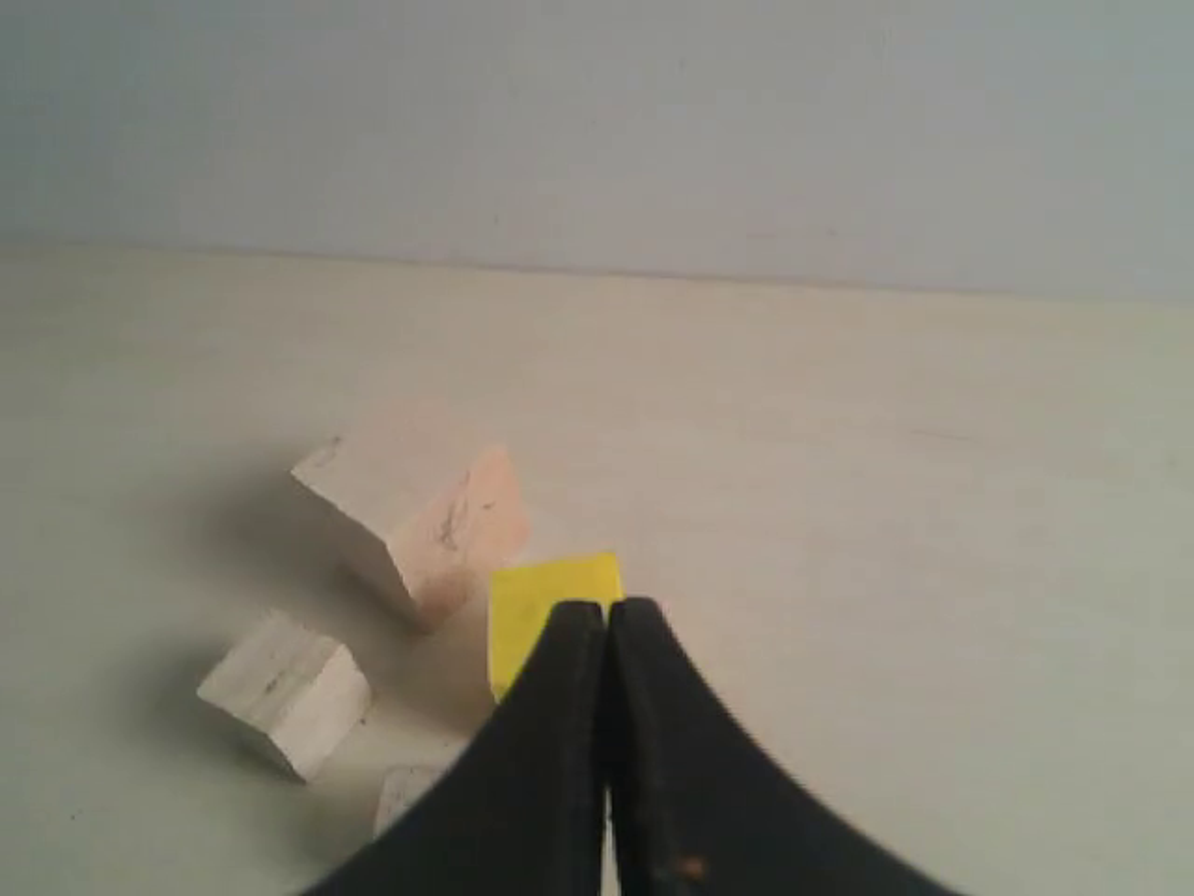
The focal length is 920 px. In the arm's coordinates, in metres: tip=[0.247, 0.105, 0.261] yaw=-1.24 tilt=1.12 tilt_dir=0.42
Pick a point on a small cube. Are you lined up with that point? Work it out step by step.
Small cube: pixel (291, 689)
Where the gripper would land if lowered vertically: below the picture
Gap right in the picture ≈ -0.172 m
Gap up in the picture ≈ 0.131 m
Picture right, in the arm's axes = (cos(yaw), sin(yaw)) = (cos(-1.24), sin(-1.24)) = (0.325, -0.946)
Picture up, in the arm's axes = (-sin(yaw), cos(yaw)) = (0.946, 0.325)
Move = gap right · picture right + gap up · picture up = -0.172 · (0.325, -0.946) + 0.131 · (0.946, 0.325) = (0.068, 0.205) m
New position = tip + move = (0.247, 0.105) + (0.068, 0.205) = (0.315, 0.310) m
Length of the move = √(0.068² + 0.205²) = 0.216 m
Lined up (within 0.02 m)? 0.216 ≥ 0.02, so no
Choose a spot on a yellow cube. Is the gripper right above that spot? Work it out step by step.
Yellow cube: pixel (525, 592)
Where the gripper would land if lowered vertically: below the picture
Gap right in the picture ≈ -0.069 m
Gap up in the picture ≈ 0.166 m
Picture right, in the arm's axes = (cos(yaw), sin(yaw)) = (cos(-1.24), sin(-1.24)) = (0.325, -0.946)
Picture up, in the arm's axes = (-sin(yaw), cos(yaw)) = (0.946, 0.325)
Move = gap right · picture right + gap up · picture up = -0.069 · (0.325, -0.946) + 0.166 · (0.946, 0.325) = (0.135, 0.119) m
New position = tip + move = (0.247, 0.105) + (0.135, 0.119) = (0.382, 0.224) m
Length of the move = √(0.135² + 0.119²) = 0.180 m
Lined up (within 0.02 m)? 0.180 ≥ 0.02, so no
